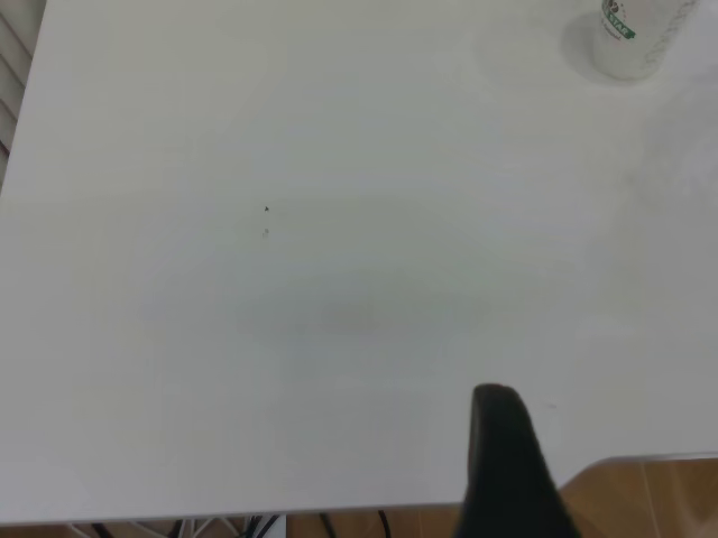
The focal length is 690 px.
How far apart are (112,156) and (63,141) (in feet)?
0.154

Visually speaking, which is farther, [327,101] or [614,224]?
[327,101]

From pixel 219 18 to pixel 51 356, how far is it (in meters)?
0.346

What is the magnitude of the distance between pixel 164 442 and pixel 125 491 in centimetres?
3.9

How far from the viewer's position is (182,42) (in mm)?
638

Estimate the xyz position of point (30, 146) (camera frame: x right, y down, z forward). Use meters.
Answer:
(-0.285, -0.112, 0.590)

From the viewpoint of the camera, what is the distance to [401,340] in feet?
1.669

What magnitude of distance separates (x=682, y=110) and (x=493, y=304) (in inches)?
9.87

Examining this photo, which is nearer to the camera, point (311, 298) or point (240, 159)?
point (311, 298)

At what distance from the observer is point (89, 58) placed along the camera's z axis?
2.070 feet

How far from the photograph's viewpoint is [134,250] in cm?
54.5

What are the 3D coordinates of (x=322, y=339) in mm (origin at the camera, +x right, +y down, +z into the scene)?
(-33, 46, 510)

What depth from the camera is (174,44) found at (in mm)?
637

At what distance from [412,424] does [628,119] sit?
1.064 feet

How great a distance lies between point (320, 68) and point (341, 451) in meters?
0.342

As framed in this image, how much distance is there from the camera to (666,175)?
1.856 ft

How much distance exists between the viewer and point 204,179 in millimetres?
573

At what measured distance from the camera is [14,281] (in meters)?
0.535

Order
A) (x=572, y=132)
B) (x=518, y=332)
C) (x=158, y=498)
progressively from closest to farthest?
(x=158, y=498)
(x=518, y=332)
(x=572, y=132)

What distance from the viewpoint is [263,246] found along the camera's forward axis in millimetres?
545

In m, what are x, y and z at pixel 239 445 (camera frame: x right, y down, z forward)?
(-0.088, 0.117, 0.478)

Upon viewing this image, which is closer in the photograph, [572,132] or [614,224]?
[614,224]

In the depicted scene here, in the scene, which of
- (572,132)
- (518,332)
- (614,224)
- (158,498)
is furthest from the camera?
(572,132)
